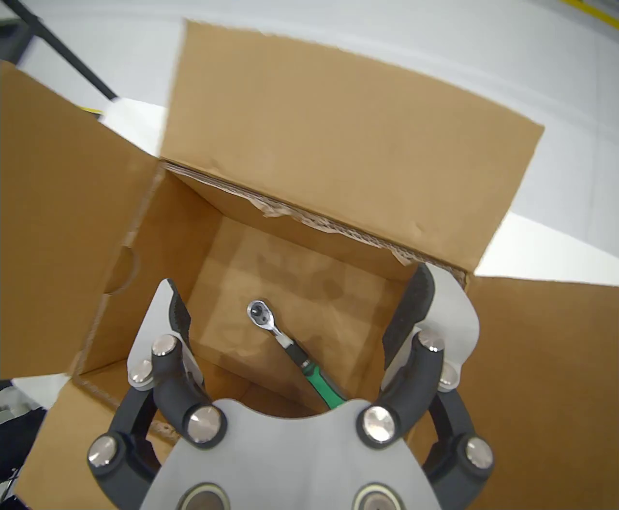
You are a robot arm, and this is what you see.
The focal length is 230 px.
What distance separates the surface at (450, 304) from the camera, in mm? 77 mm
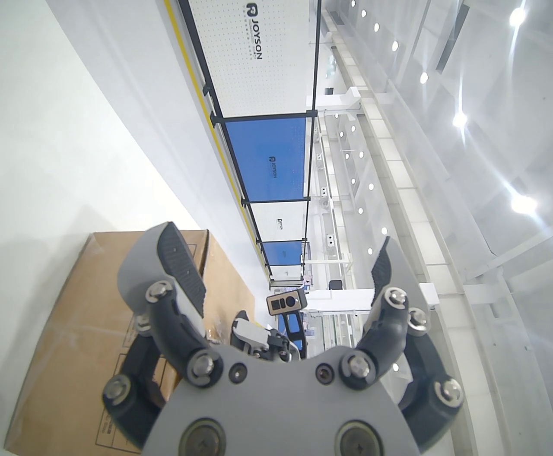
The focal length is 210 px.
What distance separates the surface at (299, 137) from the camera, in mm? 2479 mm
